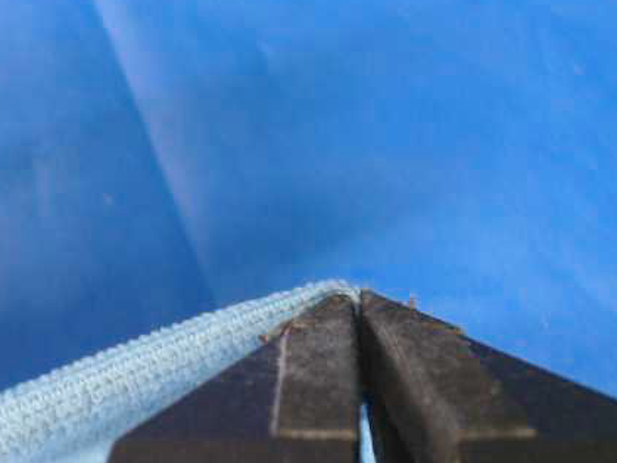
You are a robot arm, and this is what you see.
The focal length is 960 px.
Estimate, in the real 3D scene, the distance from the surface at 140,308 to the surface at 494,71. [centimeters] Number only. 13.1
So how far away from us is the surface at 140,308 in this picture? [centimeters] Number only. 26.0
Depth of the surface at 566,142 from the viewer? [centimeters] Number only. 29.9
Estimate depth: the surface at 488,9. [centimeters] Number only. 30.4
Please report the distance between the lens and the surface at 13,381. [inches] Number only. 9.8
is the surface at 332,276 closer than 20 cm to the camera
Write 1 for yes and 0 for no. 0
